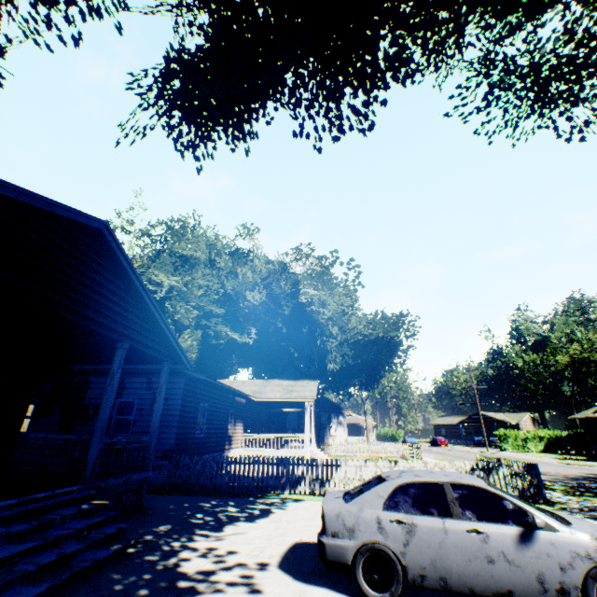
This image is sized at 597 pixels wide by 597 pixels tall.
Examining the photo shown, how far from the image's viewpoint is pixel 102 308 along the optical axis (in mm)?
7578

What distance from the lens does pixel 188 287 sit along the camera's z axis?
30625mm

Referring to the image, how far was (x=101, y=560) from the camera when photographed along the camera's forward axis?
5309 mm

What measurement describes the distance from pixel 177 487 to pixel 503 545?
11.9 m

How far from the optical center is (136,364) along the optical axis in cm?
1115

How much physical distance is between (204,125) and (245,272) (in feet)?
67.8

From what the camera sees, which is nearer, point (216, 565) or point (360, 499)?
point (360, 499)

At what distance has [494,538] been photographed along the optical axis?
4320 mm

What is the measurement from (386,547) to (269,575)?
7.13 feet

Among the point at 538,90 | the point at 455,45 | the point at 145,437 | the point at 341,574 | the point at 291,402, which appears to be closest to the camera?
the point at 341,574

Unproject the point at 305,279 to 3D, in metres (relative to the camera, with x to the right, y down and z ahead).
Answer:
(0.72, -1.98, 30.86)

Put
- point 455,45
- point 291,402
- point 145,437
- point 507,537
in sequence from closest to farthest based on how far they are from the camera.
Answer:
point 507,537 → point 145,437 → point 455,45 → point 291,402

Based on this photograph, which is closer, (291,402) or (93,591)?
(93,591)

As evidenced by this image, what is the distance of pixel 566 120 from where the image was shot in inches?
421

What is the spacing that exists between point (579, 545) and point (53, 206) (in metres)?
10.1

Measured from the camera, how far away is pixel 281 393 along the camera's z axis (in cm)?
2361

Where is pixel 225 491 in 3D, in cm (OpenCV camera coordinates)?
(-294, 772, 1197)

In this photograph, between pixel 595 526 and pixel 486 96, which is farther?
pixel 486 96

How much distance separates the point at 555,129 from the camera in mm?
10930

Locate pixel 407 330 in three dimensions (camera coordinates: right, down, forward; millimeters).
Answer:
(10165, 3010, 27922)

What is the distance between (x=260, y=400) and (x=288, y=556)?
1861 centimetres

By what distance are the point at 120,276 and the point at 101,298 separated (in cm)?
86

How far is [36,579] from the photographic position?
178 inches
